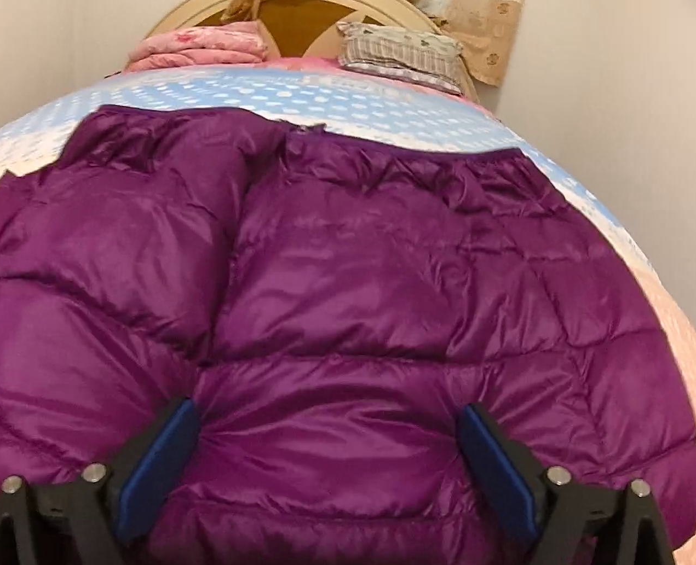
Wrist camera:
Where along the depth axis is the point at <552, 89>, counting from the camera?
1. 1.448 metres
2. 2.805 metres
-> 1. 1.448 metres
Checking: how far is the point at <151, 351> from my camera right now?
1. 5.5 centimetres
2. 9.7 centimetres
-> 2. 9.7 centimetres
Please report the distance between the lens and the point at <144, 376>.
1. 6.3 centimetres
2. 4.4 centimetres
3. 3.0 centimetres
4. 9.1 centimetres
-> 4. 9.1 centimetres
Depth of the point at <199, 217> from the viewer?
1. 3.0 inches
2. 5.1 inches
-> 2. 5.1 inches
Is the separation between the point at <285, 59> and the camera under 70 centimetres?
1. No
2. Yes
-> 1. No
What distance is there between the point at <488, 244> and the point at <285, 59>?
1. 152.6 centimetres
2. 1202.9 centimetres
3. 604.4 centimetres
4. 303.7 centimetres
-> 1. 152.6 centimetres
